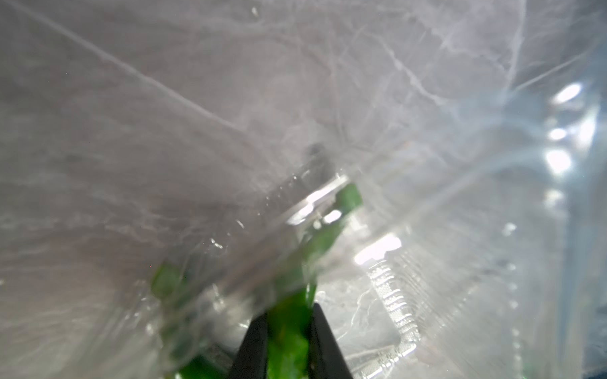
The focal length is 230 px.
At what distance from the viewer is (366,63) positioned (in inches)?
3.11

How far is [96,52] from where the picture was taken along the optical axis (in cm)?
5.8

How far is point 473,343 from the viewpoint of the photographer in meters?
0.165

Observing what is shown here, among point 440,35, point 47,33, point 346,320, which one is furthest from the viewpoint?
point 346,320

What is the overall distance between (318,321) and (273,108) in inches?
2.72

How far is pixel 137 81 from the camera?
0.062 meters

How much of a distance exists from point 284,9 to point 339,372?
98 millimetres

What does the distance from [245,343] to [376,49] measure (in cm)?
9.9

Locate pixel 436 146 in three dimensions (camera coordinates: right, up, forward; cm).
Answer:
(5.6, 1.7, 9.8)

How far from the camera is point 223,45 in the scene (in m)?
0.066

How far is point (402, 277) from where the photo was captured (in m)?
0.123

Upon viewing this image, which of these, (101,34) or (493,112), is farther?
(493,112)

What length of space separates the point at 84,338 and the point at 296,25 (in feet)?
0.441

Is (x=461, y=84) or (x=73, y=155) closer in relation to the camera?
(x=73, y=155)

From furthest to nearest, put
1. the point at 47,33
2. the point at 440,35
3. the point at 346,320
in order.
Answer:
the point at 346,320 > the point at 440,35 > the point at 47,33

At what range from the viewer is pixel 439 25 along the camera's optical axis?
0.082 metres

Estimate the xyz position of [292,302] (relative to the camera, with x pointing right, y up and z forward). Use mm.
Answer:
(-5, -42, 90)

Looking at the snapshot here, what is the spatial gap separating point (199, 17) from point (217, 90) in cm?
1.8

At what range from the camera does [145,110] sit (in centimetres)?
6.5

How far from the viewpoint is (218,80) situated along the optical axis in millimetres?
68

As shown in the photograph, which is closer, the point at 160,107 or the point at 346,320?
the point at 160,107

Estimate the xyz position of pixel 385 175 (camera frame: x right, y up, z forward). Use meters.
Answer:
(0.034, 0.006, 0.097)

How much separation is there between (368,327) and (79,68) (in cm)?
16.2
